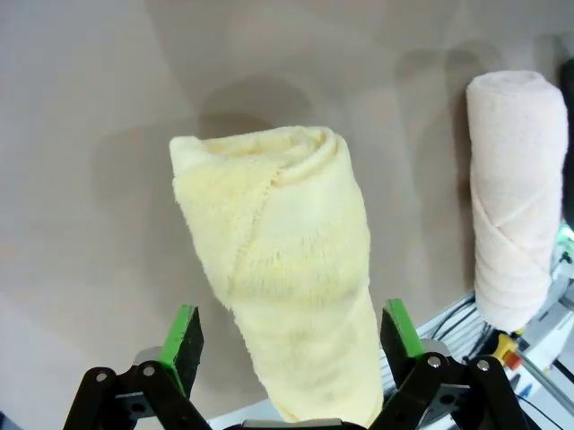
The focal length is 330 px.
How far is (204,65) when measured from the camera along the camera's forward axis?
0.153 meters

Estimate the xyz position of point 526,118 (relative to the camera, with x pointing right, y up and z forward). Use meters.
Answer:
(0.150, 0.063, 0.156)

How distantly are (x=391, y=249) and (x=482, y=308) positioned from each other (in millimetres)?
125

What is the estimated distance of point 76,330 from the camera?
18.3 centimetres

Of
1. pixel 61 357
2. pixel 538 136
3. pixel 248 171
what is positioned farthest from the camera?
pixel 61 357

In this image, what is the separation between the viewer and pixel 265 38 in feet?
0.511

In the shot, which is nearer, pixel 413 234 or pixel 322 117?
pixel 322 117

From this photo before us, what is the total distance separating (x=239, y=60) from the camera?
15.7 cm

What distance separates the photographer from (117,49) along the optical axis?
0.445 ft

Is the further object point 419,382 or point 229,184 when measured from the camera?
point 229,184

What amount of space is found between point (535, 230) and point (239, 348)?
9.38 inches

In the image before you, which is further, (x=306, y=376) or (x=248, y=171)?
(x=306, y=376)

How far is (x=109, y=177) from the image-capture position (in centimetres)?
15.8

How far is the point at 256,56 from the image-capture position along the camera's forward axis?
15.8 centimetres

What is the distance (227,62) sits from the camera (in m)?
0.155

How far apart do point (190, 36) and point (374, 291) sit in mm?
215

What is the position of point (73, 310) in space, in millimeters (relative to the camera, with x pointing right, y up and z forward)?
(-140, -60, 177)

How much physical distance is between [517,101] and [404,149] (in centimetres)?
8.5

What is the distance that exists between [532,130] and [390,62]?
0.331 ft

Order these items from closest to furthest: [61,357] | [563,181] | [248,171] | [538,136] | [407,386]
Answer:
[407,386] → [248,171] → [538,136] → [61,357] → [563,181]

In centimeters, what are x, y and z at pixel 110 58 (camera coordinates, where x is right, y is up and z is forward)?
(-9.0, 8.3, 13.6)

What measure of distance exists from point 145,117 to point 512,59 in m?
0.283

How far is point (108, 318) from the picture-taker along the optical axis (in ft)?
0.613
